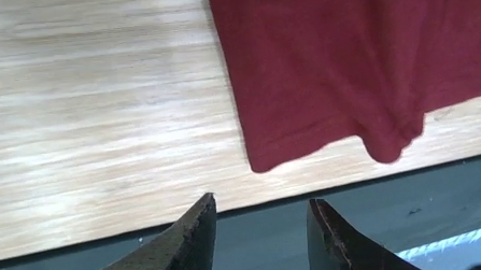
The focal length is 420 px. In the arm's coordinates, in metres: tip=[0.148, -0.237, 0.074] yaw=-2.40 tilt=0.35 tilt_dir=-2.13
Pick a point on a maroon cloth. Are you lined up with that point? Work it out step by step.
Maroon cloth: at (371, 10)
Spot straight below the gripper: (217, 94)
Error right in the image: about 0.070 m
Error up in the image: about 0.032 m
Image right, in the arm's axes = (cos(yaw), sin(yaw)) = (cos(-2.40), sin(-2.40)) = (-0.737, -0.675)
Image up, in the arm's axes = (-sin(yaw), cos(yaw)) = (0.675, -0.737)
Move = error right * image right + error up * image up = 0.070 * (-0.737, -0.675) + 0.032 * (0.675, -0.737) = (-0.030, -0.071) m
Target = tip + move = (0.148, -0.237) + (-0.030, -0.071) = (0.118, -0.308) m
Length of the move = sqrt((-0.030)^2 + (-0.071)^2) = 0.077 m
Lined up (within 0.02 m)? 0.077 >= 0.02, so no
